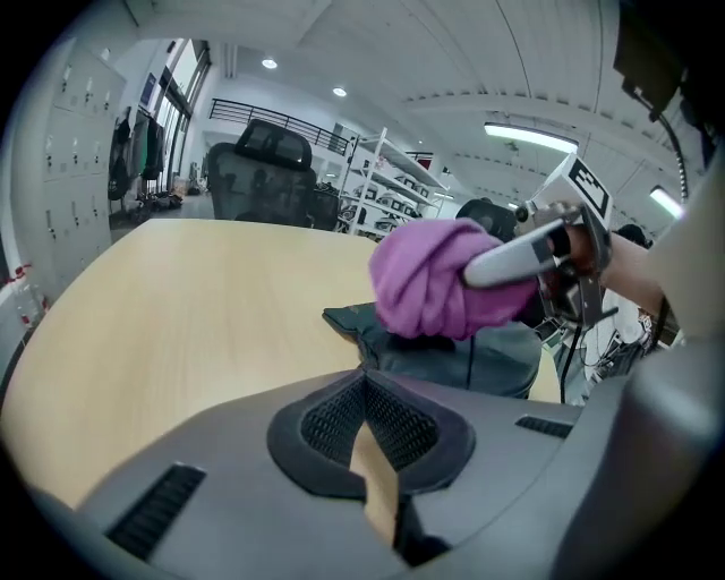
Input: Estimate the real-world distance between the spot at pixel 363,214 and the spot at pixel 482,172. Measure in cm.
Output: 347.6 centimetres
Input: Which one's further back, the spot at pixel 401,298 or the spot at pixel 370,403?
Output: the spot at pixel 401,298
Input: Estimate how far from the lens the spot at pixel 497,278 is. Measure in cm.
Output: 11.2 centimetres
Input: Please compute the straight-line distance between the spot at pixel 401,298 and the spot at pixel 497,278. Measure in cm.
Output: 7.8 centimetres
Input: Which of the spot at pixel 411,248 and the spot at pixel 363,214 is at the greater distance from the camera?
Output: the spot at pixel 363,214
Input: Give the depth of the spot at pixel 482,172 relative to the camera. Measure in cm.
Output: 324.4 centimetres
